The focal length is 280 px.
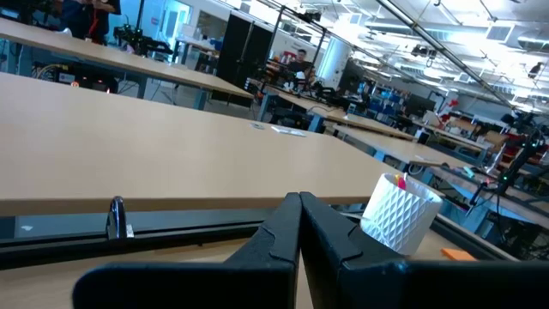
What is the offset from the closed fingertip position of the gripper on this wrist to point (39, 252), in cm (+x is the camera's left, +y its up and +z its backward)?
(24.2, -7.5, -16.1)

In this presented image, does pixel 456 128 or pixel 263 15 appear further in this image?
pixel 263 15

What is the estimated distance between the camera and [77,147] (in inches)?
21.44

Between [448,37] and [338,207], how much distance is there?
5427 millimetres

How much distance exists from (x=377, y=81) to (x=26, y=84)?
565.3cm

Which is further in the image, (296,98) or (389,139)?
(296,98)

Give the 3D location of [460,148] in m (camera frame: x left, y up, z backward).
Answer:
(-2.660, 0.125, -3.987)

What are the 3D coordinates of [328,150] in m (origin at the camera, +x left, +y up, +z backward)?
(-0.243, 0.028, -1.305)

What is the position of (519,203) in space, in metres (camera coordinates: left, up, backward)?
(-1.429, -0.277, -1.616)

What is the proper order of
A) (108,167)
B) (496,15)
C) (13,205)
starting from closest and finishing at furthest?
1. (13,205)
2. (108,167)
3. (496,15)

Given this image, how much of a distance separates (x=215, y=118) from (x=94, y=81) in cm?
197.2

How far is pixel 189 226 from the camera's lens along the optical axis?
379 millimetres

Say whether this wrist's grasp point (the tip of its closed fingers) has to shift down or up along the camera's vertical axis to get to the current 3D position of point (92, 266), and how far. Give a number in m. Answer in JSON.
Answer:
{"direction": "down", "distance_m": 0.095}

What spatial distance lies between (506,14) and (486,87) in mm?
1261

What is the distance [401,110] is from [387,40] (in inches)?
56.99

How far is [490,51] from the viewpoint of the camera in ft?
15.61

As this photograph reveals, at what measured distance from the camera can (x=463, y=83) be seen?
5.21 m

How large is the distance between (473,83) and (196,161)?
238.89 inches

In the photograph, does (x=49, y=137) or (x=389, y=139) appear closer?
(x=49, y=137)

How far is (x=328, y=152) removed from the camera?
4.146ft

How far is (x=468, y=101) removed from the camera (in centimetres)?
526.9

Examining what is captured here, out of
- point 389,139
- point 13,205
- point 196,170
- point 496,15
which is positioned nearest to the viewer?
point 13,205

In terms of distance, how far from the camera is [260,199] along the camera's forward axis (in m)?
0.61

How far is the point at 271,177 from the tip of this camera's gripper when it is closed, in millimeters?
633

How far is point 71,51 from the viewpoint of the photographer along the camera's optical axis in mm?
1603

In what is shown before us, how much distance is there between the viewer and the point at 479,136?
399.1 centimetres

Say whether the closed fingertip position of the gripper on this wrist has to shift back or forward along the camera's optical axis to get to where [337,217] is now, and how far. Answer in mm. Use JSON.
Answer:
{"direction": "back", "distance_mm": 29}
